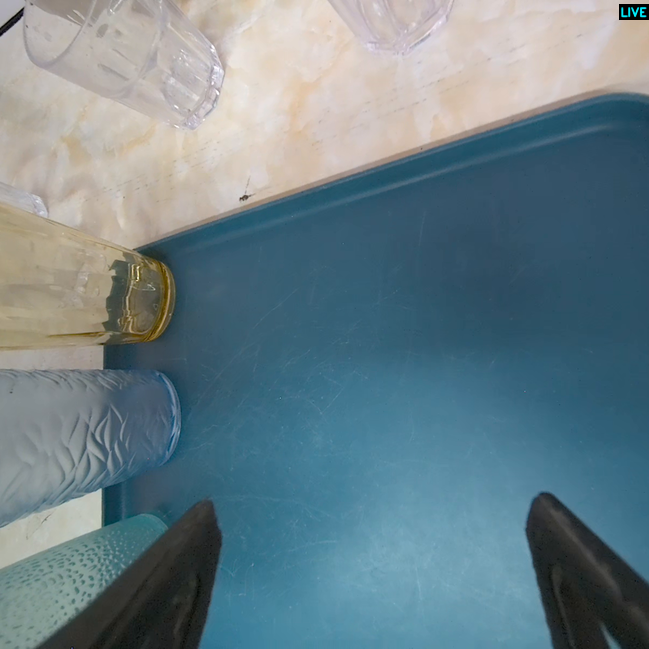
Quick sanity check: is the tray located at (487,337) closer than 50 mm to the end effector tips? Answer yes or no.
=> no
